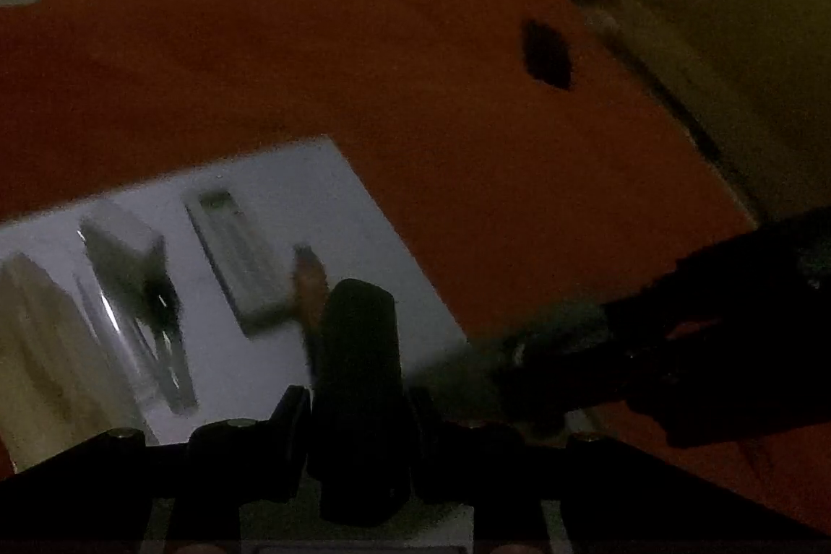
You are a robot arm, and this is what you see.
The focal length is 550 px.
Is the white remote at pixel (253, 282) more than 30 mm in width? yes
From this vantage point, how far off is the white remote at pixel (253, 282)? 15.5 in
